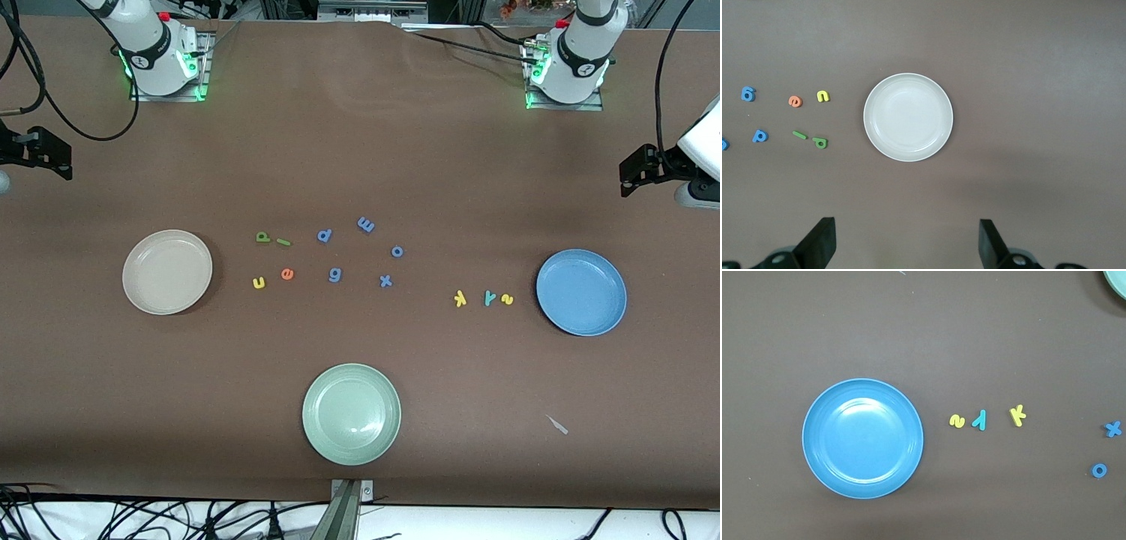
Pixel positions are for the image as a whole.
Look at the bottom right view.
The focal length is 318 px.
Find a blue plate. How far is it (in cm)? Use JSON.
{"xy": [863, 437], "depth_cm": 53.4}
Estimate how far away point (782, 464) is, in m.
0.544
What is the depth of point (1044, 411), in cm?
53.8
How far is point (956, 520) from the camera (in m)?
0.560
